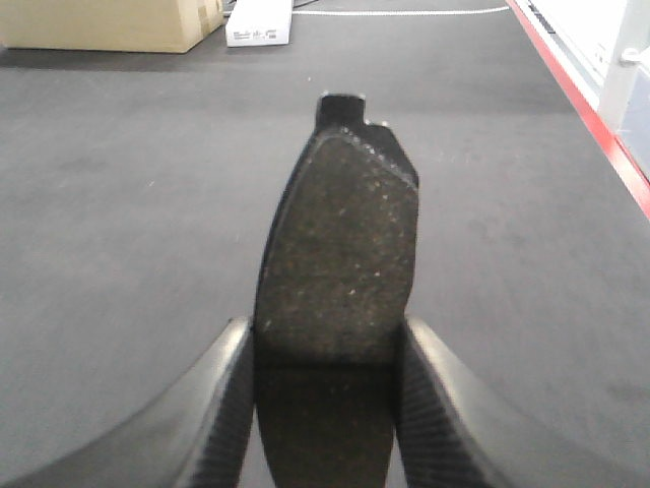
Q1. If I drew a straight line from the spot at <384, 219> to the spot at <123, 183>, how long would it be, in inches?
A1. around 25.1 in

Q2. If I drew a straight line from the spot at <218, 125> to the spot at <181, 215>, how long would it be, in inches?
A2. around 9.9 in

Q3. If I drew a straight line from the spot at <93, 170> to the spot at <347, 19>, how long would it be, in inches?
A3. around 32.9 in

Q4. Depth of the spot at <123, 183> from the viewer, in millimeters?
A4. around 677 mm

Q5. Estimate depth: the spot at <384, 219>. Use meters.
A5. around 0.109 m

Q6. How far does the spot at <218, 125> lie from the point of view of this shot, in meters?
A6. around 0.813 m

